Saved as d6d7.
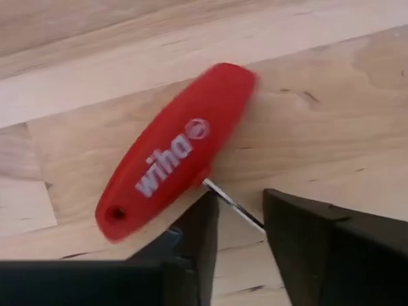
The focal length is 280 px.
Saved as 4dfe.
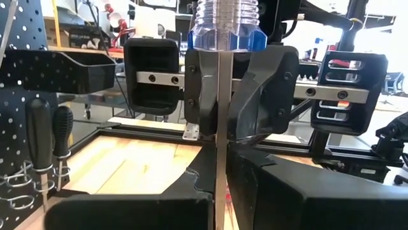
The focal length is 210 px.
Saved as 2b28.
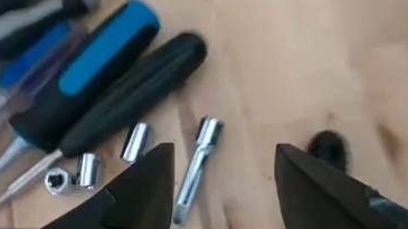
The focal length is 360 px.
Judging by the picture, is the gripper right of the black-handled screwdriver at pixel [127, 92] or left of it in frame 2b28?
right
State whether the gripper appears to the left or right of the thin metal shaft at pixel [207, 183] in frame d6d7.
right
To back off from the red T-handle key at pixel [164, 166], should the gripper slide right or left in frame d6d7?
right
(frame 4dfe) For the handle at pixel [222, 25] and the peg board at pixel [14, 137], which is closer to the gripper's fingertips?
the handle
